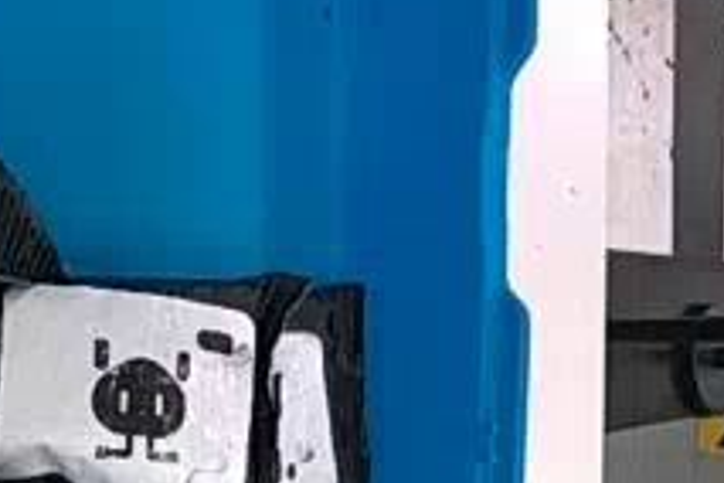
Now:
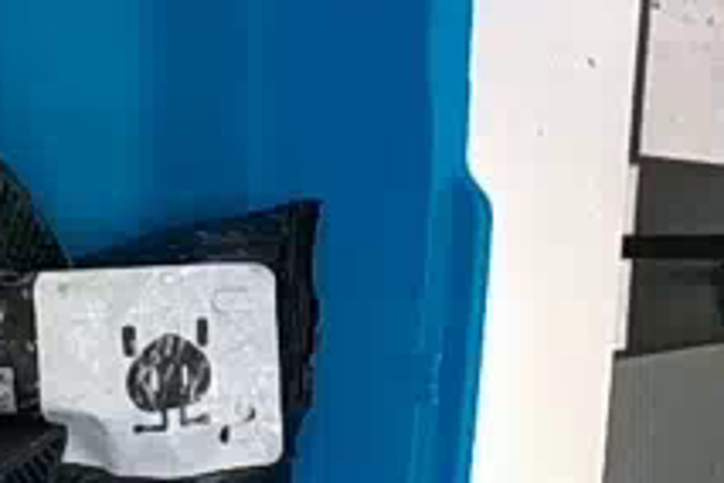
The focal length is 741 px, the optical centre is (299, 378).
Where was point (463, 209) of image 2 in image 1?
[508, 317]
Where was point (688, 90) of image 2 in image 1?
[630, 189]
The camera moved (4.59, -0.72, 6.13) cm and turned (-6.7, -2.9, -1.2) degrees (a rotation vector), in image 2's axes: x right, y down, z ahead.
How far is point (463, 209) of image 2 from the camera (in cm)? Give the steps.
Same point in image 1: (508, 317)
Lens distortion: small
With the camera's turn undone = (508, 317) rotated by (6.7, 2.9, 1.2) degrees = (555, 232)
Parallax in x = 555 - 463 = 92 px
Pixels from centre = 555 - 299 = 256 px
Depth = (focal length * move right - pixels from centre * move ahead) / parallax = (741 * 4.59 - 256 * 6.13) / 92 = (3401.19 - 1569.28) / 92 = 1831.91 / 92 = 19.9 cm
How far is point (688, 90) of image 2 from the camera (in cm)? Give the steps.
Same point in image 1: (630, 189)
Lens distortion: small
With the camera's turn undone = (630, 189) rotated by (6.7, 2.9, 1.2) degrees = (695, 95)
Parallax in x = 695 - 688 = 7 px, too small to triangulate
Depth by eye: about 155.6 cm
